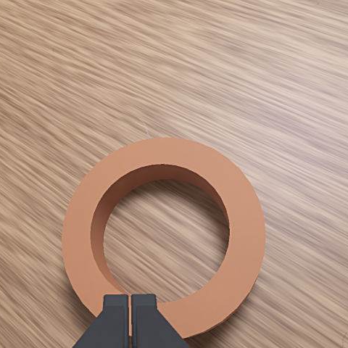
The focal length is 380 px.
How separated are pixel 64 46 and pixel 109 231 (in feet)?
0.53

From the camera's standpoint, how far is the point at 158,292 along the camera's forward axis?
0.705 feet

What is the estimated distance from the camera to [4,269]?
0.23 m

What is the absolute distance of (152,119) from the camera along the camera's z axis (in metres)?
0.26

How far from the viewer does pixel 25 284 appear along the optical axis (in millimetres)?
227

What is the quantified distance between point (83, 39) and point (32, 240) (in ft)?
0.54

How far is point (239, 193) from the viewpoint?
0.673ft

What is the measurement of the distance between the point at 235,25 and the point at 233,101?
62mm

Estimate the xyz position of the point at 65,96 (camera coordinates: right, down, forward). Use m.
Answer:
(-0.082, -0.059, 0.277)

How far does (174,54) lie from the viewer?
0.906ft

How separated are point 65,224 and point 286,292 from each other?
125mm

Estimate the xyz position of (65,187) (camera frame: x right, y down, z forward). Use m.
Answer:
(-0.073, 0.009, 0.248)

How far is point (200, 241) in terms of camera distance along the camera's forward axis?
0.730 feet

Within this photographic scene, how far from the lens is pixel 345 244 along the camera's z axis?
0.696 feet

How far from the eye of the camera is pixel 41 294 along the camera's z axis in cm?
22.3

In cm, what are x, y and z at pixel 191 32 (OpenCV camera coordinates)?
(1.2, -10.4, 28.1)
